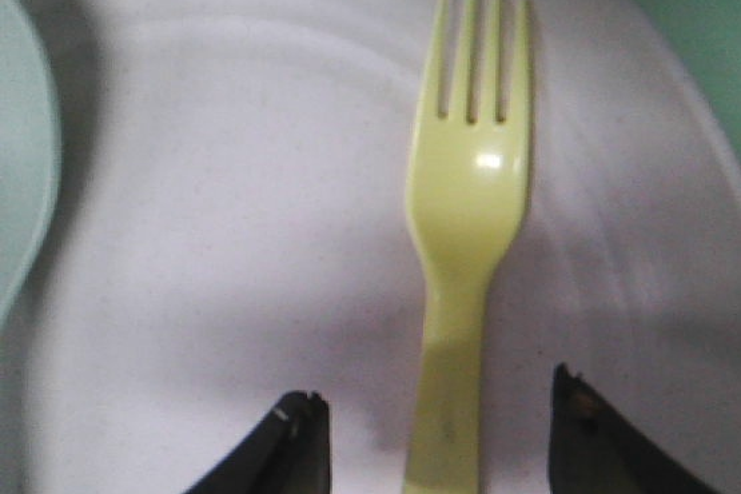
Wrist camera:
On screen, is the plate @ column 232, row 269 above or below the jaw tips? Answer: Above
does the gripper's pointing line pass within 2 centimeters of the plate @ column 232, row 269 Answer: No
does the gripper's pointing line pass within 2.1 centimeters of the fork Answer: No
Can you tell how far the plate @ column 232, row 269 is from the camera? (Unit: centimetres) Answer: 14.8
